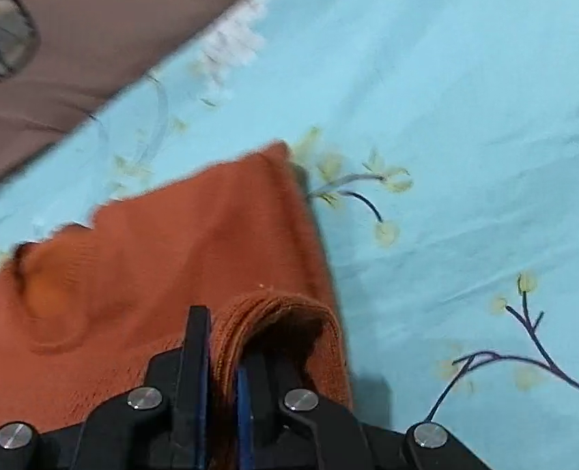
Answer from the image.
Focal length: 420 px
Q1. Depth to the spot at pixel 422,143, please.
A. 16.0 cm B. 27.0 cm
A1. A.

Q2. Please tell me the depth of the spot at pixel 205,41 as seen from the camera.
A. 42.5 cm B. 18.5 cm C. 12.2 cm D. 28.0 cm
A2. D.

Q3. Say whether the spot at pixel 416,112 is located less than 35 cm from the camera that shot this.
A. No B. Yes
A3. B.

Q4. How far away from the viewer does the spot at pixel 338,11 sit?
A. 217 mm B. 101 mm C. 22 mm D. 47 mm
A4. A.

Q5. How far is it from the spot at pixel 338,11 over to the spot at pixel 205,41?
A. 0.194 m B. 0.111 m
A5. B.

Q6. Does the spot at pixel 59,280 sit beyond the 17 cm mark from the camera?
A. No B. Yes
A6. B.

